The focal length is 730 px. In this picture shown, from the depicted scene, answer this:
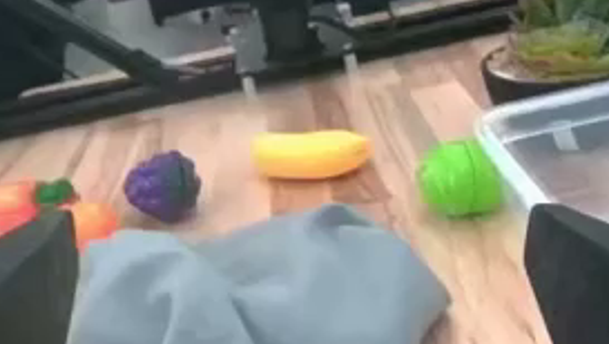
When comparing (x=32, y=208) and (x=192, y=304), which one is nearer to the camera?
(x=192, y=304)

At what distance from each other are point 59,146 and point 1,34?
198 millimetres

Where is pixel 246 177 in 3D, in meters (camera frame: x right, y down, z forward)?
(-0.046, 0.004, 0.565)

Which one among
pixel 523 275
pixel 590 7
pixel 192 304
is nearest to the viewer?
pixel 192 304

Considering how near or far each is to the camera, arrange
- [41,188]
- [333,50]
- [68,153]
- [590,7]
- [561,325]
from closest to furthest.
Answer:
[561,325]
[590,7]
[41,188]
[68,153]
[333,50]

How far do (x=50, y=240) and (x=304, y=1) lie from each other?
66.0cm

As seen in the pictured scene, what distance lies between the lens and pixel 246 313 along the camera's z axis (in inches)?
12.92

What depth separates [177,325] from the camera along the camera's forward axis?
0.315 metres

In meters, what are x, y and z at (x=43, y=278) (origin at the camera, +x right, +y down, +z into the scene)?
(-0.033, 0.013, 0.090)

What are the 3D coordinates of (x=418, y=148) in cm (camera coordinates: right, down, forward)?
(8.3, -1.9, 55.2)

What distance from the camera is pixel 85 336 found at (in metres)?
0.315

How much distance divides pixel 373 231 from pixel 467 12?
0.496 m

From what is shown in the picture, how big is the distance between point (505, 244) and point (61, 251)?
361mm

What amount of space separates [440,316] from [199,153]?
30.9 centimetres

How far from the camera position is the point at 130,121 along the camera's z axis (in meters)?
0.738

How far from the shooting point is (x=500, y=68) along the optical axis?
49.6cm

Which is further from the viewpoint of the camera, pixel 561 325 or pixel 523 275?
pixel 523 275

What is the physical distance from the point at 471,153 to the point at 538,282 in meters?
0.348

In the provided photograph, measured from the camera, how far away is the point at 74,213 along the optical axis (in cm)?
48.4

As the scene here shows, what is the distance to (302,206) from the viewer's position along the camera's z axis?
1.669 feet

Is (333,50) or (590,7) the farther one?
(333,50)

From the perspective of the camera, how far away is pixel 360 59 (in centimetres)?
75.4

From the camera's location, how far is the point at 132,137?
69.6 centimetres
